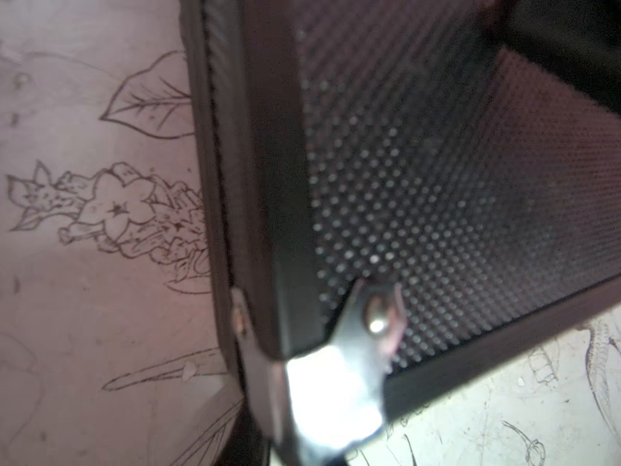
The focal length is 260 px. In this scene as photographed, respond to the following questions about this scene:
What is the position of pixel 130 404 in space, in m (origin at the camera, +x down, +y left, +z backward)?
(0.049, 0.056, -0.075)

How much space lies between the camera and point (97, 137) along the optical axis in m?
0.070

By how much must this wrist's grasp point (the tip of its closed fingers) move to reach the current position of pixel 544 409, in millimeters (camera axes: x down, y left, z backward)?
(58, -161, -94)

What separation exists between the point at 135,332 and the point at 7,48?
0.267 ft

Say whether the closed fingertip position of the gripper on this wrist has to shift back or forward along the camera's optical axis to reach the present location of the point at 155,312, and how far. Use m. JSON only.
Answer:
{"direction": "back", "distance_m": 0.017}

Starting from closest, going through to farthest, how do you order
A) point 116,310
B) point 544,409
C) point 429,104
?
point 429,104, point 116,310, point 544,409

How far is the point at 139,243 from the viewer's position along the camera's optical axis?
0.076 meters

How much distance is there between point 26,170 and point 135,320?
0.049 metres

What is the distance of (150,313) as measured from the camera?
0.254 ft

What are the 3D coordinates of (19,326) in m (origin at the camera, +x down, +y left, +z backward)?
(0.024, 0.078, -0.062)

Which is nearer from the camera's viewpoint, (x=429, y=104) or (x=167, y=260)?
(x=429, y=104)

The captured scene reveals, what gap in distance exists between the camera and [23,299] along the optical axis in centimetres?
6.2

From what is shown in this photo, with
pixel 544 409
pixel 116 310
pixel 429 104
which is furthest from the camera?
pixel 544 409

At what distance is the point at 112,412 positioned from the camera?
7.3cm

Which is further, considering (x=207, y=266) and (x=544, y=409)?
(x=544, y=409)

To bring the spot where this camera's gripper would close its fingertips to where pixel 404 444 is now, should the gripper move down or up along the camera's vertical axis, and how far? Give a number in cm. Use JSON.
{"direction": "down", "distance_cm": 4.5}

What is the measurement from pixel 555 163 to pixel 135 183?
0.373 ft

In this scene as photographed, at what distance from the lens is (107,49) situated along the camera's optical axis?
0.233 ft

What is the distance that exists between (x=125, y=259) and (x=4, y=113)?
4.7 cm

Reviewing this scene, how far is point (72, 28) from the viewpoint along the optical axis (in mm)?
67

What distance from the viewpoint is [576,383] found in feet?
0.686

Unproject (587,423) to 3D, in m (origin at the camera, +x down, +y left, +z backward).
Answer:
(0.128, -0.197, -0.215)

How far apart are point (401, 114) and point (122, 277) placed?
8.4cm

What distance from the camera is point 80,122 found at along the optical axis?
0.068 m

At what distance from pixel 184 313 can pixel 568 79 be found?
108 mm

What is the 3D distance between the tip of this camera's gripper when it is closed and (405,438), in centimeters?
7.8
